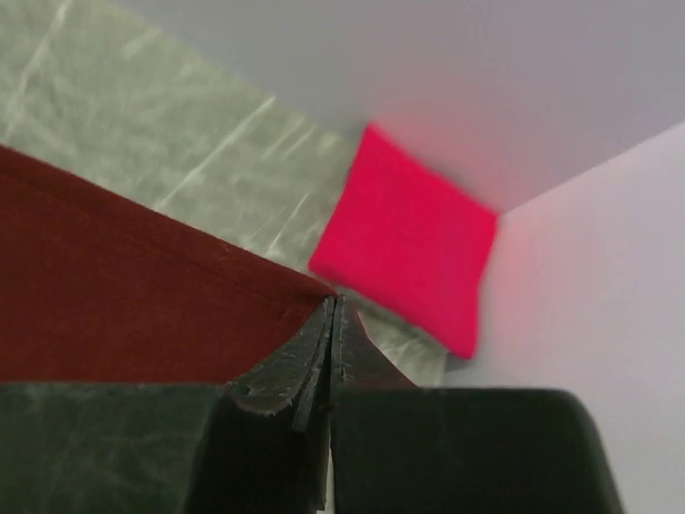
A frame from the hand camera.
point (x=633, y=59) depth (from camera):
41.0 centimeters
point (x=635, y=393) depth (from camera):
36.8 centimeters
point (x=609, y=305) depth (from camera):
42.8 centimeters
point (x=214, y=396) depth (from camera):
3.5 centimeters
point (x=625, y=405) depth (from camera):
37.1 centimeters
point (x=287, y=106) depth (from camera):
57.8 centimeters
camera range to point (x=599, y=116):
47.0 centimeters
